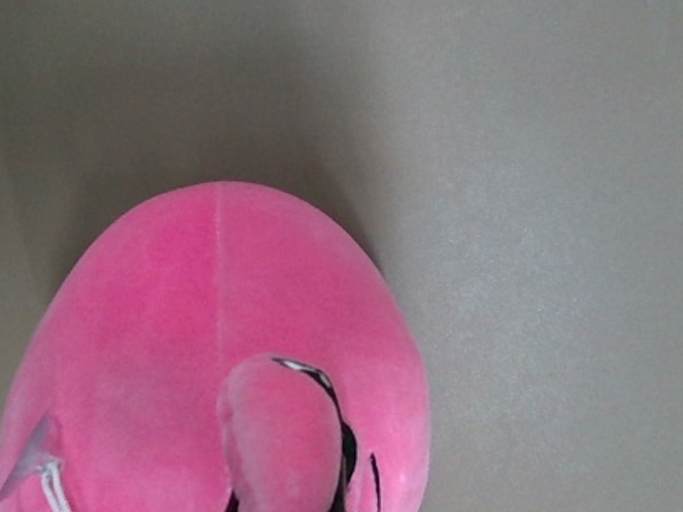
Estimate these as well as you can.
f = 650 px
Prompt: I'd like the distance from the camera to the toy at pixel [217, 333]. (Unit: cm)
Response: about 18.9 cm

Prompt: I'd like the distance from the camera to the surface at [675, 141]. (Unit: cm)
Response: about 28.3 cm

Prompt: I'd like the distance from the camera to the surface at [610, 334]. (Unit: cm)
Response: about 29.5 cm

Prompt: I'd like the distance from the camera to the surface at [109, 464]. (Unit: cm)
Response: about 17.7 cm

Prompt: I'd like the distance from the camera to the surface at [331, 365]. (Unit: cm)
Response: about 18.9 cm

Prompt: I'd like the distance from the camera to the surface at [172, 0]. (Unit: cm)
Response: about 28.9 cm

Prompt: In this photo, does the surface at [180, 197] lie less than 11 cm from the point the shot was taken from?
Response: no

